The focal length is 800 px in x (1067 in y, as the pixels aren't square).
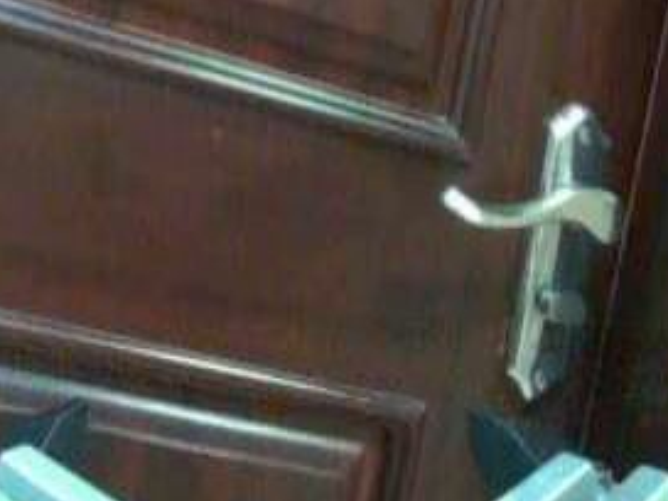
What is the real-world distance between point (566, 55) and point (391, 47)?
11.5 centimetres

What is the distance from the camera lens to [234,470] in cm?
50.2

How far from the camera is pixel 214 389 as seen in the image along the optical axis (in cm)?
49.1

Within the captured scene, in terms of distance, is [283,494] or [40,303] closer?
[40,303]

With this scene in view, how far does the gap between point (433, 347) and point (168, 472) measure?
0.580ft

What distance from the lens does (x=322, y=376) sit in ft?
1.667

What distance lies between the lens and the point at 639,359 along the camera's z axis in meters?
0.517

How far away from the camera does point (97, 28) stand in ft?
1.448

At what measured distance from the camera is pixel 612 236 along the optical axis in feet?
1.625

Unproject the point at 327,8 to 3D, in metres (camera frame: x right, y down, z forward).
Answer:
(-0.005, -0.109, 0.476)

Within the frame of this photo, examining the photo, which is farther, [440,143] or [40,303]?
[440,143]

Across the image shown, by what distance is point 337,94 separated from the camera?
0.485 meters

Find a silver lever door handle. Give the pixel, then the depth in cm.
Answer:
(543, 232), 52.0 cm

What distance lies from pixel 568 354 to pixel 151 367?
26.7 centimetres

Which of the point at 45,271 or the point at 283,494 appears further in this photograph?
the point at 283,494

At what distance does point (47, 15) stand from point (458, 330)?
0.292 m

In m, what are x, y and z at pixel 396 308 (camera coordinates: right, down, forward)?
(0.037, 0.026, 0.514)

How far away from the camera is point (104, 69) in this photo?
0.445 m
